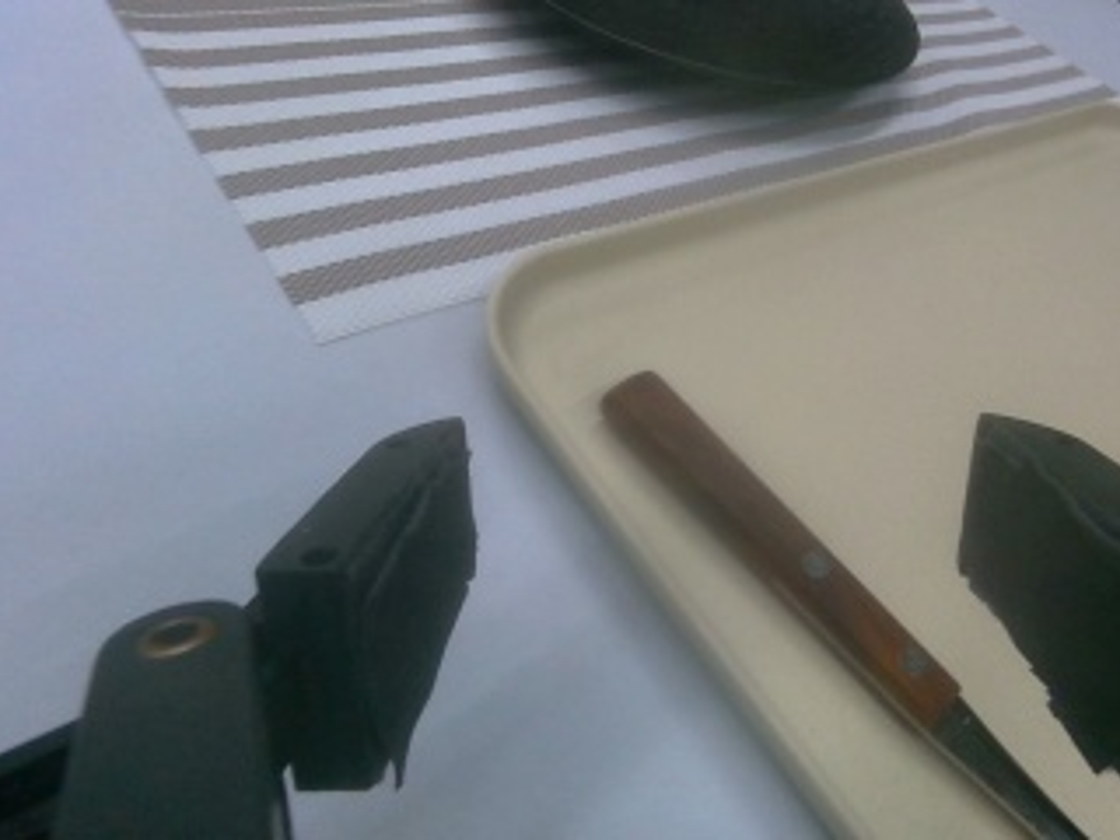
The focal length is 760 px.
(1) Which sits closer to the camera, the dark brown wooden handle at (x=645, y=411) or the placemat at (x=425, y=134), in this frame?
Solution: That would be the dark brown wooden handle.
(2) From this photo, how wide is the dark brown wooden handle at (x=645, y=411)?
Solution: Close to 1.5 cm.
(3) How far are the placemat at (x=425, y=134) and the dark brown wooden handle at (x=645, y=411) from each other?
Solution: Approximately 13.3 cm.
